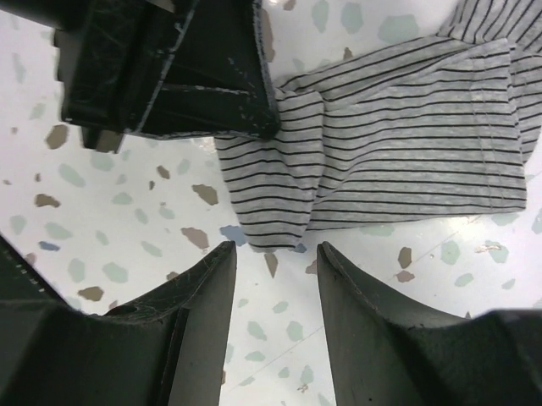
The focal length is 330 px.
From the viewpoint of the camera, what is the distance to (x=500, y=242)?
0.647ft

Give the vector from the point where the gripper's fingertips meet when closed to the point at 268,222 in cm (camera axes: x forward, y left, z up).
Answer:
(3.3, 0.3, 1.0)

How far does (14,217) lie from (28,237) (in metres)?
0.017

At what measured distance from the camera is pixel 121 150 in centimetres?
21.7

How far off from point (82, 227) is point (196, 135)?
14.3 cm

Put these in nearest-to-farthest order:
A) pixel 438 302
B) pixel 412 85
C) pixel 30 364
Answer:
pixel 30 364
pixel 412 85
pixel 438 302

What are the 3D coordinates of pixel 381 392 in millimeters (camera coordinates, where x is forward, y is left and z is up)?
(66, -21, -37)

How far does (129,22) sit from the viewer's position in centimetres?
8.2

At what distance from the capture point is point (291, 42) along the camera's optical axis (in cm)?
18.9

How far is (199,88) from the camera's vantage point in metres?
0.131

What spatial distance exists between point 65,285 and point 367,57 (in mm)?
258

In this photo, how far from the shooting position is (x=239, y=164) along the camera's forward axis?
18.7 centimetres

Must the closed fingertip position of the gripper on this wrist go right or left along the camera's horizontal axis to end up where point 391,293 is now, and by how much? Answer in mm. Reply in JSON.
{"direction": "right", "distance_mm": 32}

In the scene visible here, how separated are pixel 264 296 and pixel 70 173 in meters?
0.157

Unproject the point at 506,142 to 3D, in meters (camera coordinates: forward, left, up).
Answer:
(0.175, -0.122, 0.035)

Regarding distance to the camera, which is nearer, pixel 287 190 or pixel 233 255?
pixel 233 255

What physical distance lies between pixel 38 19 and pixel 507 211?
22.3 cm

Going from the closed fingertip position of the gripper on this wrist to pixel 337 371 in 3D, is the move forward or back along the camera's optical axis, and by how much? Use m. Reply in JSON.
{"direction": "back", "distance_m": 0.047}

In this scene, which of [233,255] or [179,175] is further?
[179,175]

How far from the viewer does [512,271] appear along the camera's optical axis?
20.0cm

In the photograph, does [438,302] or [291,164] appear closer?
[291,164]

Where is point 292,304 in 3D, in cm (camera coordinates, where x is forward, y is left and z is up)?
(22.4, -1.0, -6.4)

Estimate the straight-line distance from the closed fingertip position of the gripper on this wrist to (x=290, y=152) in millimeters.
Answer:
54

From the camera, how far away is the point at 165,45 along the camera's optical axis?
0.323ft

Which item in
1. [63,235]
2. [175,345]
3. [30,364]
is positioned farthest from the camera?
[63,235]

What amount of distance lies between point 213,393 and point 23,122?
226 mm

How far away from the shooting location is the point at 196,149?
21.0 centimetres
